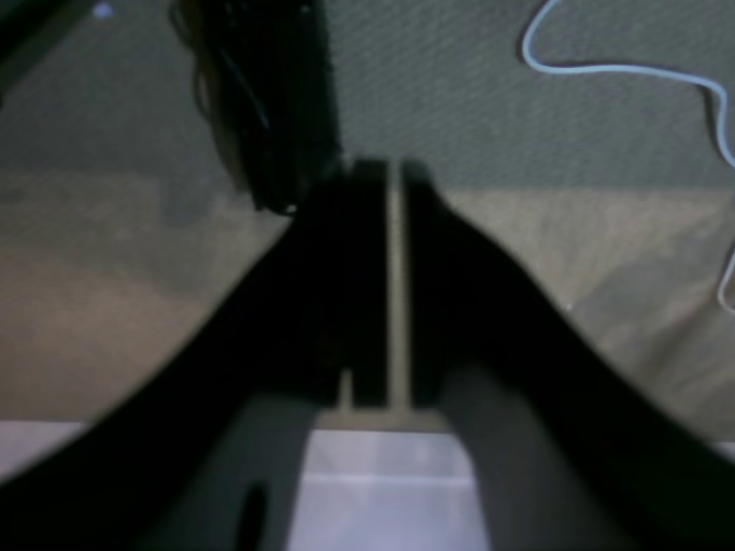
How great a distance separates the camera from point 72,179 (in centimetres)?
69.6

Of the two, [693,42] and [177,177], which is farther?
[177,177]

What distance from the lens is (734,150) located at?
0.636 meters

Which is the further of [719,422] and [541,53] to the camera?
[719,422]

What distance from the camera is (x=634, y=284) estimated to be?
0.779m

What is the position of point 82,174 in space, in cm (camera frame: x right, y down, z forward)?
(-33.0, -11.7, 69.1)

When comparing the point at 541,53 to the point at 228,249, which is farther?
the point at 228,249

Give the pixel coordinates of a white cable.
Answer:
(637, 70)

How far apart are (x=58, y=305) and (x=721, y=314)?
0.932 meters

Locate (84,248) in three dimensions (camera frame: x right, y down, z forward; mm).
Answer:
(-362, -36, 769)

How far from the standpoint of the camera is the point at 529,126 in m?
0.624

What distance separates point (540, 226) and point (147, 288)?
528 mm

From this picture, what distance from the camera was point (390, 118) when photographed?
0.621m

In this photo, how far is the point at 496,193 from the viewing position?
2.250 ft

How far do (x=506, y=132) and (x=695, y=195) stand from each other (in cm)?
25.0

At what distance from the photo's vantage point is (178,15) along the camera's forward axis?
0.556 m

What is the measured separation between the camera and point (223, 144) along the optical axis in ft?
2.150

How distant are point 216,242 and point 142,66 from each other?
237 mm
